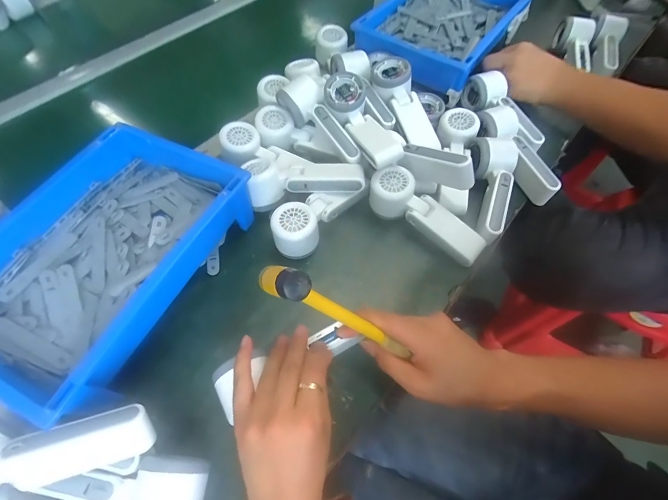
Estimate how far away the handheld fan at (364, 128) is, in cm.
46.9
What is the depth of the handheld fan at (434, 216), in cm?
44.8
